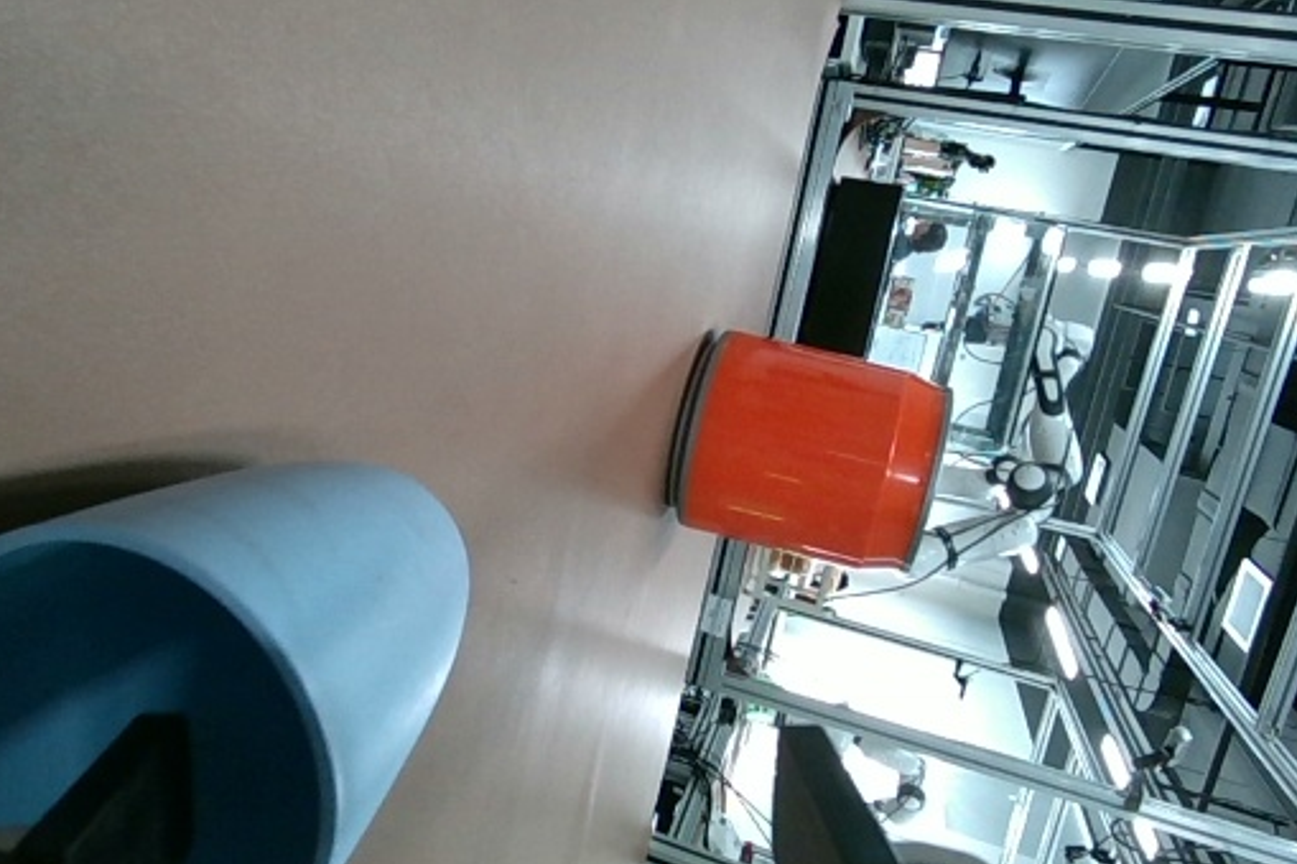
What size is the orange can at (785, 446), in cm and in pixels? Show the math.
True size: about 20.1 cm
Edges: (680, 420), (933, 483)
Apparent size = sqrt((933 - 680)^2 + (483 - 420)^2) = 261 px
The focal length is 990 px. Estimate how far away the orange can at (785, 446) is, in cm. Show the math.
Distance = focal length * true size / apparent size = 990 * 20.1 / 261 = 76.2 cm
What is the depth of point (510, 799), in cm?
57.6
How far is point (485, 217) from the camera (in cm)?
34.7
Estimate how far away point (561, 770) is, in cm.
70.0
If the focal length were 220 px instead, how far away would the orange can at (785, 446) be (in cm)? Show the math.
Distance = focal length * true size / apparent size = 220 * 20.1 / 261 = 16.9 cm
